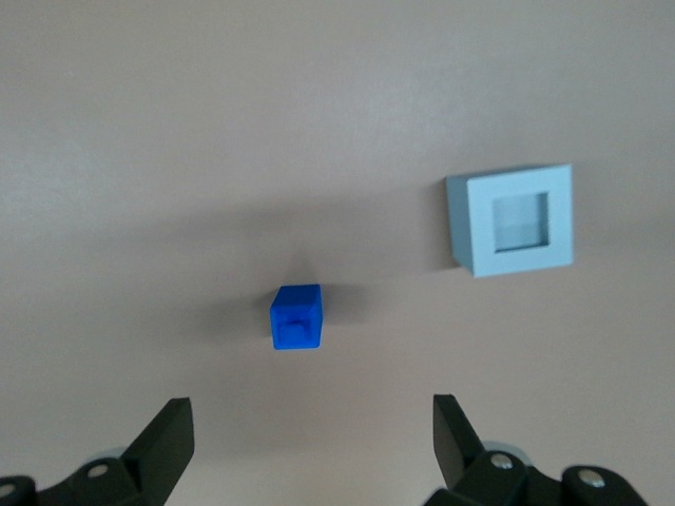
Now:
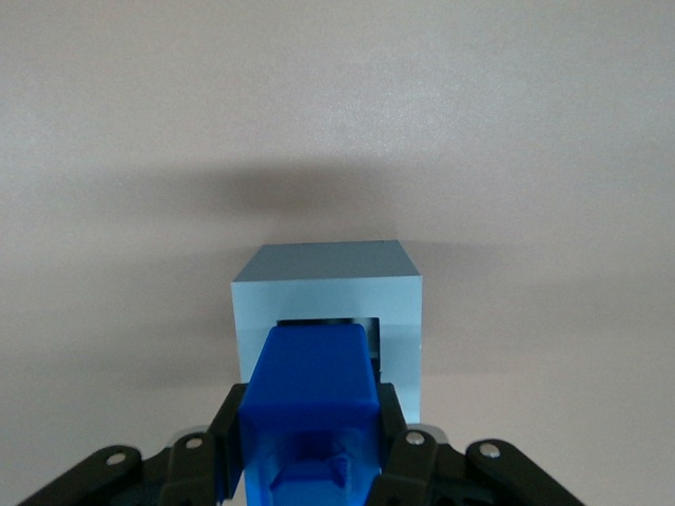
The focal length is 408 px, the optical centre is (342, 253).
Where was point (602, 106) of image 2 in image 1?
[657, 65]
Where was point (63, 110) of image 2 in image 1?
[330, 104]
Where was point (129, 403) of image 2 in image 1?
[364, 290]
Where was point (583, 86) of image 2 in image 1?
[643, 55]
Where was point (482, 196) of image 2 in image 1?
[584, 130]
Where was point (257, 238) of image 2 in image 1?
[447, 171]
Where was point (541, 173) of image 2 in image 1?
[620, 111]
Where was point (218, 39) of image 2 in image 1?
[422, 53]
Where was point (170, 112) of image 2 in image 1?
[393, 99]
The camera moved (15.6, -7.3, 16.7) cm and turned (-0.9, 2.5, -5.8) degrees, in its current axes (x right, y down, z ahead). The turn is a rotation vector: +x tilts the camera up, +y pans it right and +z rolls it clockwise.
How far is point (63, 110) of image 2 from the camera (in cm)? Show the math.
Match in image 1: (330, 104)
Lens distortion: small
Corrected for the turn = (330, 104) rotated by (0.9, -2.5, 5.8) degrees = (328, 95)
Disparity in x = 328 - 63 = 265 px
Pixels from centre = 328 - 342 = -14 px
Depth = (focal length * move right - pixels from centre * move ahead) / disparity = (408 * 15.6 - (-14) * 16.7) / 265 = (6364.8 - (-233.8)) / 265 = 6598.6 / 265 = 24.9 cm
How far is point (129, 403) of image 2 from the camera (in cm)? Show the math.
Match in image 1: (364, 290)
Lens distortion: small
Corrected for the turn = (364, 290) rotated by (0.9, -2.5, 5.8) degrees = (343, 285)
Disparity in x = 343 - 129 = 214 px
Pixels from centre = 343 - 342 = 1 px
Depth = (focal length * move right - pixels from centre * move ahead) / disparity = (408 * 15.6 - 1 * 16.7) / 214 = (6364.8 - 16.7) / 214 = 6348.1 / 214 = 29.7 cm
